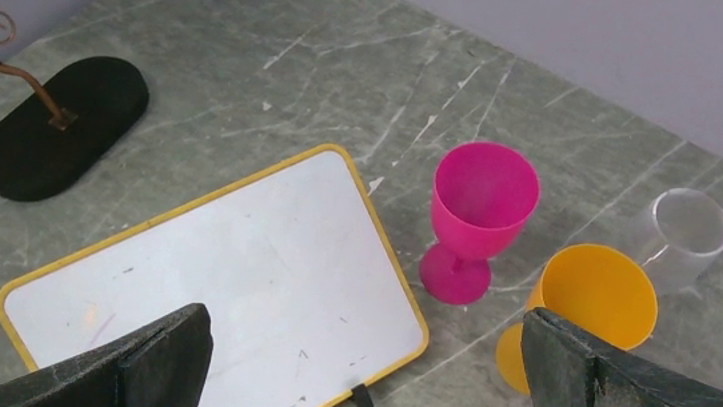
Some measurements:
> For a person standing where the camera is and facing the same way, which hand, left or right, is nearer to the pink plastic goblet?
right
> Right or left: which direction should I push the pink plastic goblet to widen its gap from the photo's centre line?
right
